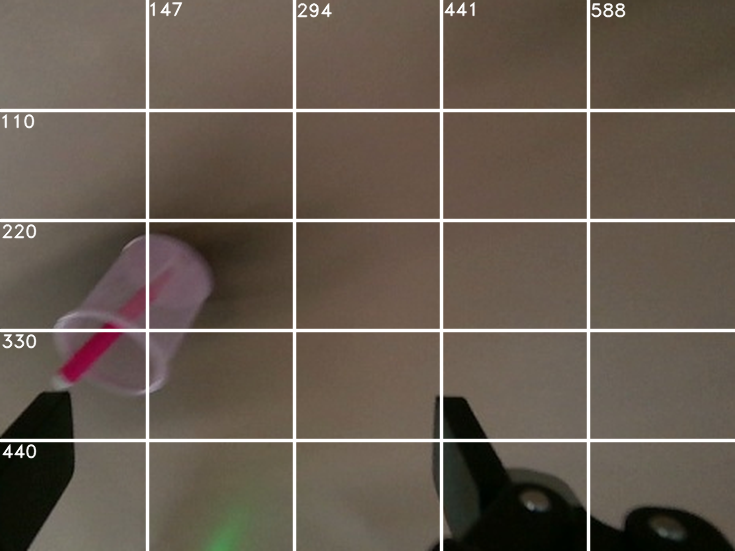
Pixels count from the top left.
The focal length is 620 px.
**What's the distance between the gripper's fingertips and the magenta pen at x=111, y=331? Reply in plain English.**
From the fingertips, the distance to the magenta pen at x=111, y=331 comes to 32.7 centimetres.

